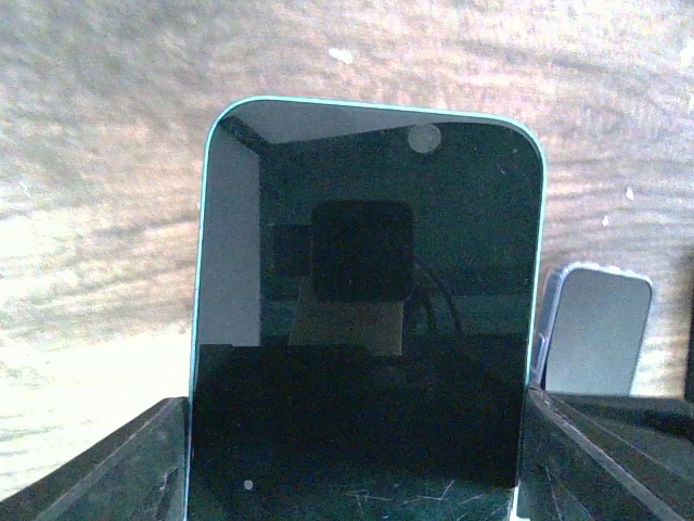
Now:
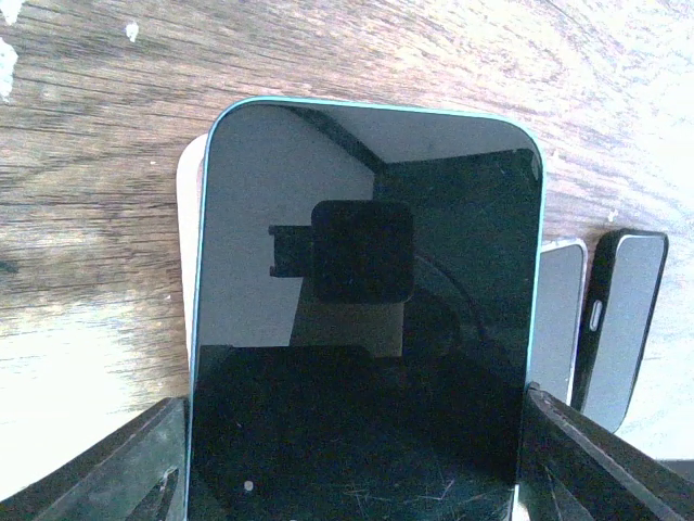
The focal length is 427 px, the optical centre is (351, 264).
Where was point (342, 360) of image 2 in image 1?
moved
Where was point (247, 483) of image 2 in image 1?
moved
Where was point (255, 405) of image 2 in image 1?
moved
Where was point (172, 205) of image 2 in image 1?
hidden
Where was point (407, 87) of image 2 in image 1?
hidden
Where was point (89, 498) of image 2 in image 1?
on the gripper
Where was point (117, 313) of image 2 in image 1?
hidden
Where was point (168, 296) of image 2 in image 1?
hidden
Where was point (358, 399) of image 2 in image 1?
moved
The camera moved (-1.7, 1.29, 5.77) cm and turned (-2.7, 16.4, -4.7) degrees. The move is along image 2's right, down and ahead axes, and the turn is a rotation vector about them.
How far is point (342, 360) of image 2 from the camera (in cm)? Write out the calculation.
Same point in image 1: it moved, so can't triangulate
Depth ≈ 8.9 cm
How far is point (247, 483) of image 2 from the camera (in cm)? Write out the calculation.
Same point in image 1: it moved, so can't triangulate
Depth ≈ 8.7 cm
